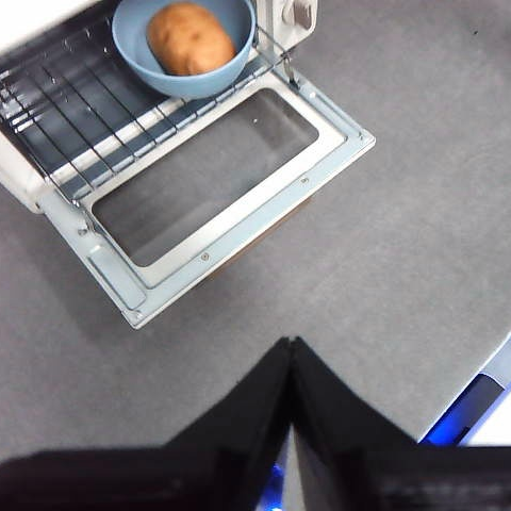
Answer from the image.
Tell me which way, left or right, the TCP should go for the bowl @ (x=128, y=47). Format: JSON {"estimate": "left"}
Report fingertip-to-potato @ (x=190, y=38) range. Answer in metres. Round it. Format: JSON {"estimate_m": 0.38}
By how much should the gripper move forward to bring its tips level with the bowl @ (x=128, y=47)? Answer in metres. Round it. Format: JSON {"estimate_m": 0.38}
